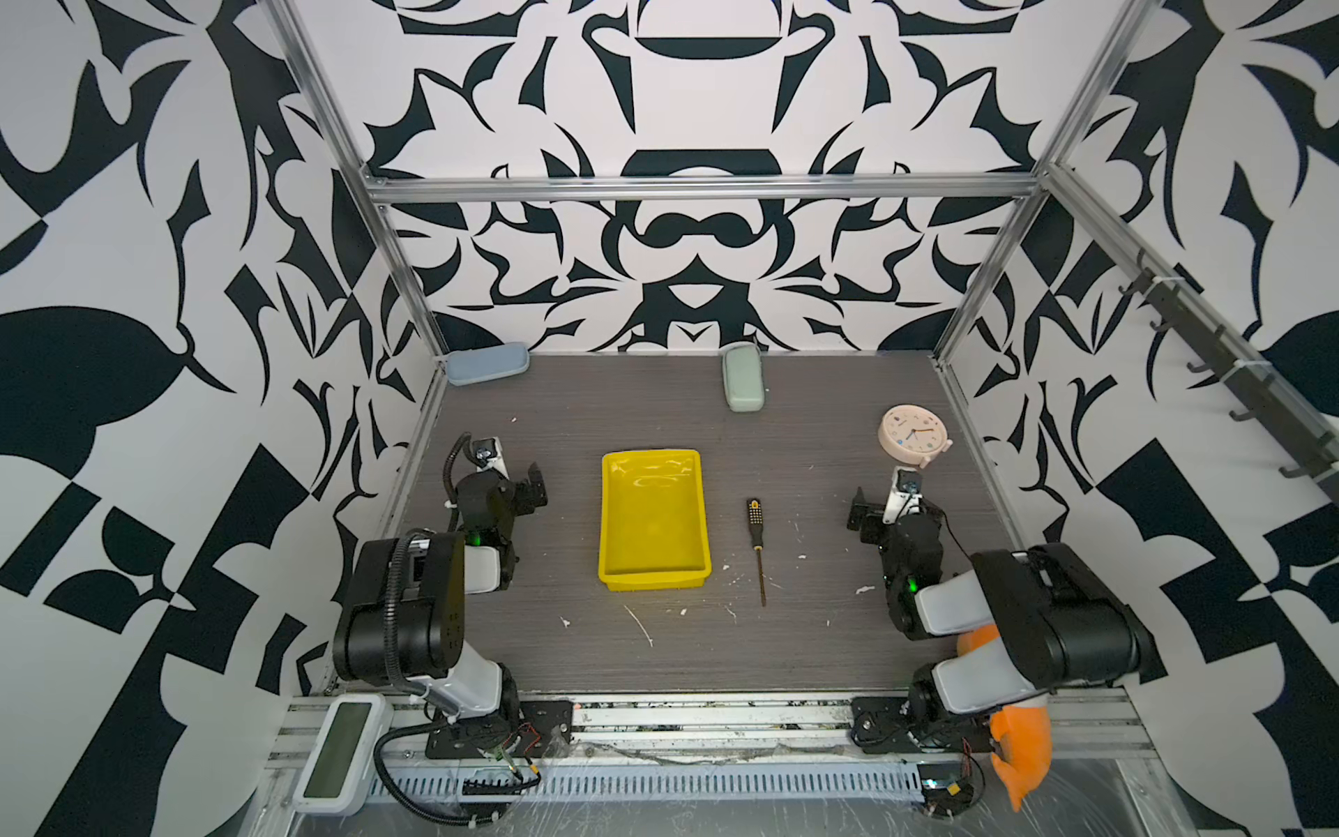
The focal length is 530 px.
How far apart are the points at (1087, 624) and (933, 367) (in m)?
0.86
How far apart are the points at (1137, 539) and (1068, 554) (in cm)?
35.9
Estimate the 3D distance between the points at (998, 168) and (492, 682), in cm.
114.9
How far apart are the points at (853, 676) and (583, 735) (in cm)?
40.9
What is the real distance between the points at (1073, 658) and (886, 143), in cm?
81.6
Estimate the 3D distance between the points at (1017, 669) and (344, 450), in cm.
100.9
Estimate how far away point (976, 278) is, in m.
1.11
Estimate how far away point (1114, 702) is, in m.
0.79
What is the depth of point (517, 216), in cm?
101.0
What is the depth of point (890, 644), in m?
0.84
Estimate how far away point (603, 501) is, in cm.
91.2
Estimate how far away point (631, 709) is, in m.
0.78
